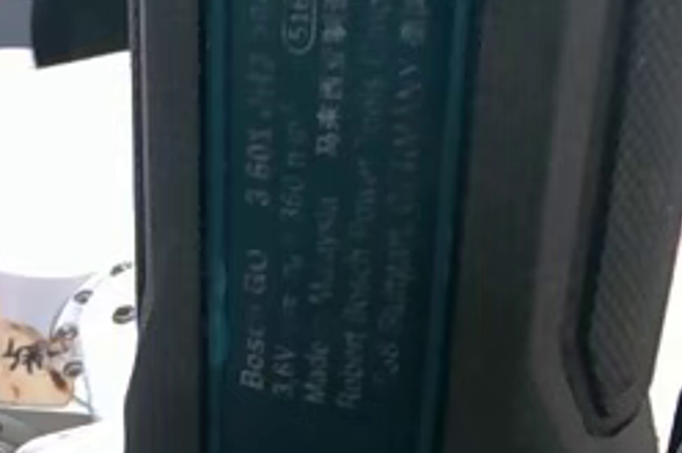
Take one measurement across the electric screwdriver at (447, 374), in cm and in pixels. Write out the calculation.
True size ~ 3.2 cm
Endpoints: (136, 374), (650, 374)
Apparent size = 650 - 136 = 514 px
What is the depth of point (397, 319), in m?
0.062
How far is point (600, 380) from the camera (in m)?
0.065
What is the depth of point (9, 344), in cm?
24.1
